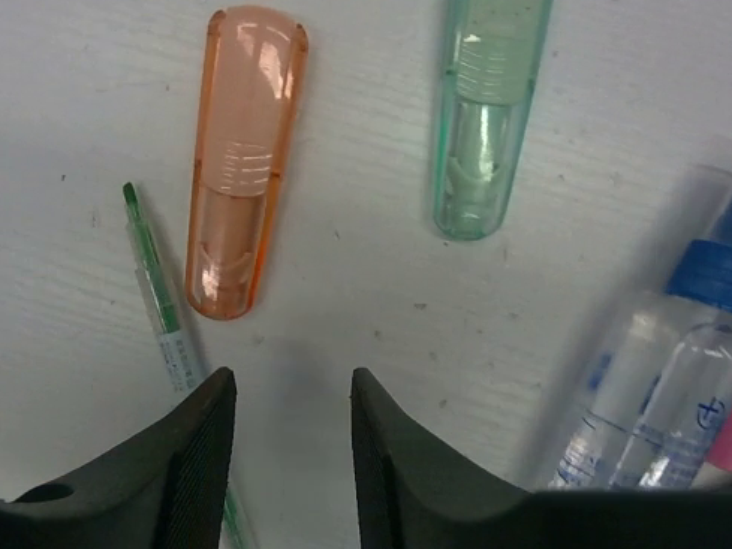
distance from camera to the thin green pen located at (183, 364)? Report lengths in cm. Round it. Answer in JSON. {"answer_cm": 18}
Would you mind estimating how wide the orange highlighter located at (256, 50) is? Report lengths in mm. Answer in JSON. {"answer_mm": 24}
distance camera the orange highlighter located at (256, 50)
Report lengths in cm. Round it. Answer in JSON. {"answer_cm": 15}
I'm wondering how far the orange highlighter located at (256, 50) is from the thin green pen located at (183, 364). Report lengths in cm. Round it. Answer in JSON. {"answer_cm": 9}
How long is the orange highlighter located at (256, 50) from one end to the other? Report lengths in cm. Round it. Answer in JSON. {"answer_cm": 8}
